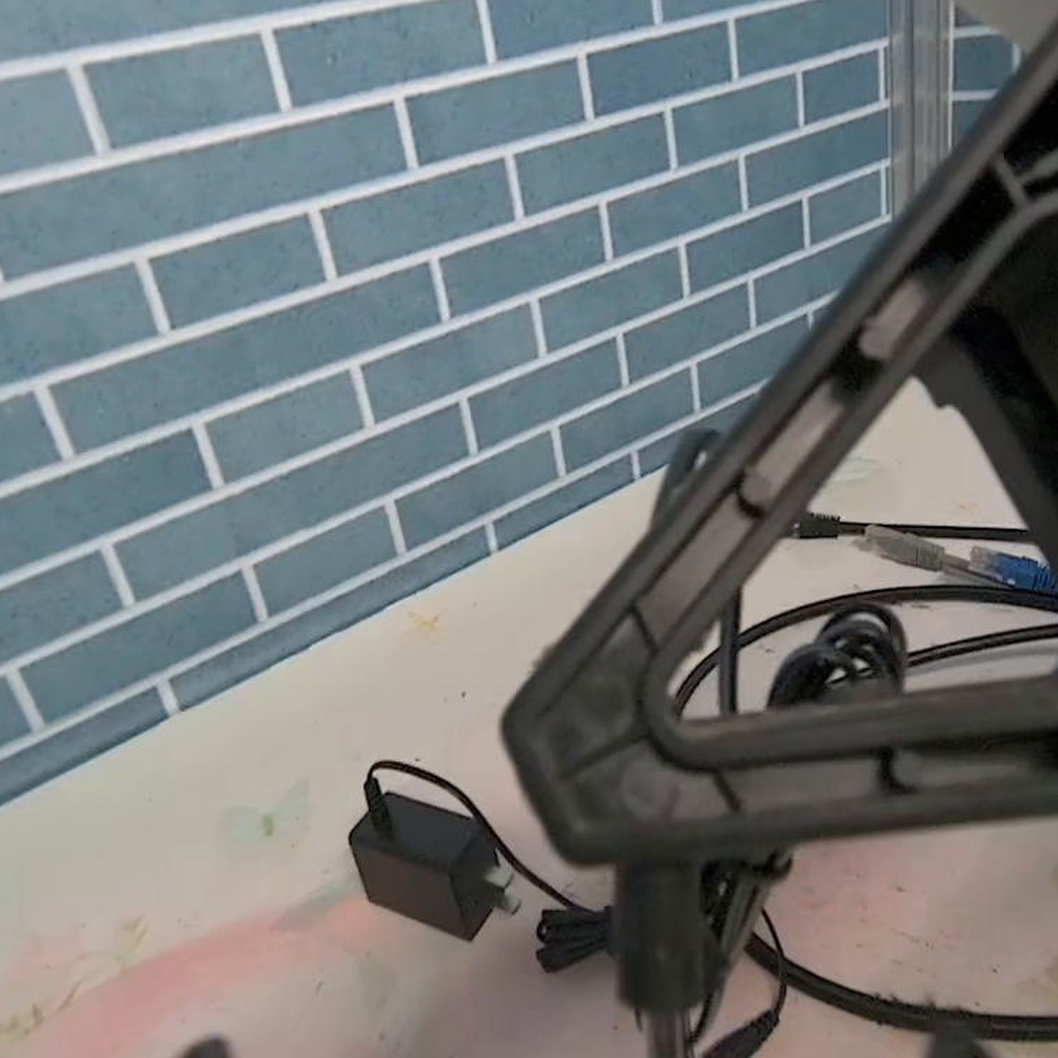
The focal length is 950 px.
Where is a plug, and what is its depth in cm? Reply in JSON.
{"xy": [431, 870], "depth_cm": 34.1}
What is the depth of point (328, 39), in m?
0.489
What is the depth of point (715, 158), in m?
0.651
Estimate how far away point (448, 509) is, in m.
0.610
